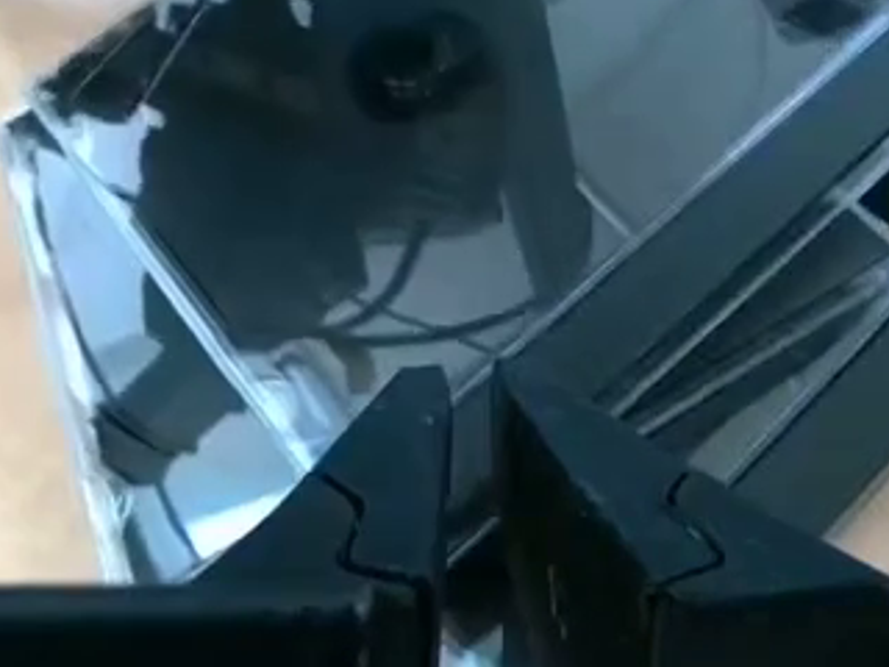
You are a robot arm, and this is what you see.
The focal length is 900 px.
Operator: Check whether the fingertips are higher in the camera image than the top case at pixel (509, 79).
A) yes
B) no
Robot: B
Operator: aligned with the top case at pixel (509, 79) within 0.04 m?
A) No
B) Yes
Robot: B
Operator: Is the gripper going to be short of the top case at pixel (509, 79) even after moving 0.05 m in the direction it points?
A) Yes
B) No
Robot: A
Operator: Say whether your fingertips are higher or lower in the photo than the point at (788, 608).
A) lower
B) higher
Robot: B
